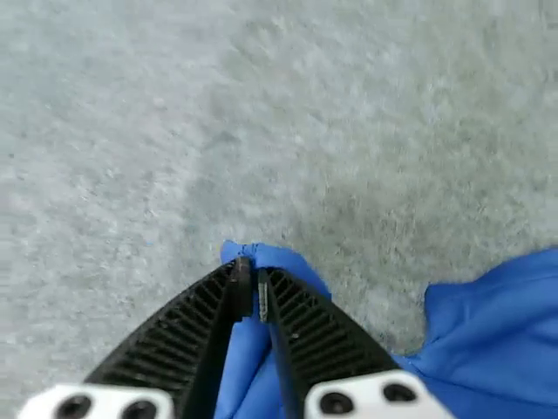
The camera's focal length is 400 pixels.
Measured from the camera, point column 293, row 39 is 236 mm away.
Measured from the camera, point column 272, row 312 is 109 mm away.
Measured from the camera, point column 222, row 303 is 109 mm away.
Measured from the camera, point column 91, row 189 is 223 mm away.
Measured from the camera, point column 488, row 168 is 223 mm away.
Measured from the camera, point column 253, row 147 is 226 mm away.
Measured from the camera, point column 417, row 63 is 232 mm away.
